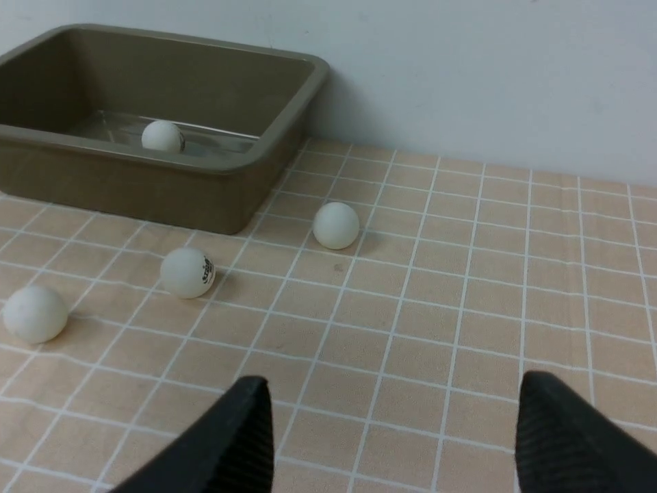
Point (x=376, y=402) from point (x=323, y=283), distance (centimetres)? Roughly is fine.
about 12 centimetres
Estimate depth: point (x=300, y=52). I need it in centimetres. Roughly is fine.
about 64 centimetres
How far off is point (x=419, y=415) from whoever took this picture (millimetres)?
about 403 millimetres
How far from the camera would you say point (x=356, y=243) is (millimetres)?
about 541 millimetres
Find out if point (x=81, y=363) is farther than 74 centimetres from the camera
no
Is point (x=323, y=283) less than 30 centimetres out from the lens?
no
